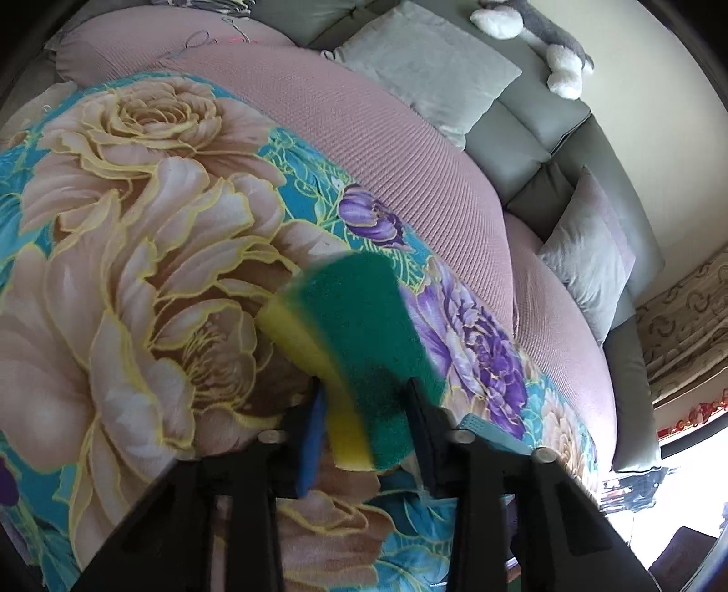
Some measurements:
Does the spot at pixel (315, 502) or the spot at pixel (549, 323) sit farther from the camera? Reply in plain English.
My answer is the spot at pixel (549, 323).
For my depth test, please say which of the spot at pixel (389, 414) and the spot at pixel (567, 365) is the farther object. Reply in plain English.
The spot at pixel (567, 365), I'd say.
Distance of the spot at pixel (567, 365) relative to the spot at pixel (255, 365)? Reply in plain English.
It's about 20.6 in.
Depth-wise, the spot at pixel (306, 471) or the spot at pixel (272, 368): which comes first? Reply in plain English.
Looks like the spot at pixel (306, 471).
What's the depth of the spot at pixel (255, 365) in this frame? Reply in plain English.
Roughly 5.2 in.
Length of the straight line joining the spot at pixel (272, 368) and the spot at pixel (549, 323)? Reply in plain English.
About 19.1 in apart.
